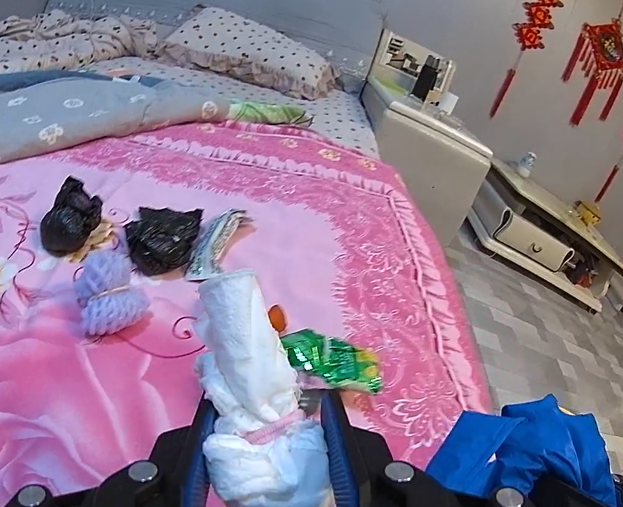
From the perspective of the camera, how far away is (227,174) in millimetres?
597

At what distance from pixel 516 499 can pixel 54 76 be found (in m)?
1.082

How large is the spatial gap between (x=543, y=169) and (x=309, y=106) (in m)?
2.046

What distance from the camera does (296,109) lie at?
98.5 centimetres

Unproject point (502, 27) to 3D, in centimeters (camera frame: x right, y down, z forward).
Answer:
(127.0, -151.0, 190.3)

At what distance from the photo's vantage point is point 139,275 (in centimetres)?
35.0

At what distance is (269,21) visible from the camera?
1.713 meters

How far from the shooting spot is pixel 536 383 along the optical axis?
4.247 feet

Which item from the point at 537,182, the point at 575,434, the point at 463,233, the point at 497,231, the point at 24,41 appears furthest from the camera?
the point at 537,182

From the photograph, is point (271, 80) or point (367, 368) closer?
point (367, 368)

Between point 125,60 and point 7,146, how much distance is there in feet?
3.683

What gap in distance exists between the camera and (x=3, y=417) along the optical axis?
0.173m

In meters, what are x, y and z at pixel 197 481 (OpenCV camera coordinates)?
(-0.027, 0.054, 0.075)

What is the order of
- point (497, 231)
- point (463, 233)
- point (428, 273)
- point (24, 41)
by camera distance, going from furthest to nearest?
point (463, 233)
point (497, 231)
point (24, 41)
point (428, 273)

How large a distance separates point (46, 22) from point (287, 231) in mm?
1768

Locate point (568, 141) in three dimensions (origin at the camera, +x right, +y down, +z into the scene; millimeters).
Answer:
(1939, -902, 2260)

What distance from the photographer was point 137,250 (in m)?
0.351

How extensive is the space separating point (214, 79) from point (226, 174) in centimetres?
102.7

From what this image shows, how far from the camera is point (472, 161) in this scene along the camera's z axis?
4.234 ft

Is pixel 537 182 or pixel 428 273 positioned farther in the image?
pixel 537 182

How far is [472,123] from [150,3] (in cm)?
212.1

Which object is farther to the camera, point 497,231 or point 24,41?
point 497,231

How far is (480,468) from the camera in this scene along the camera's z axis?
0.438ft
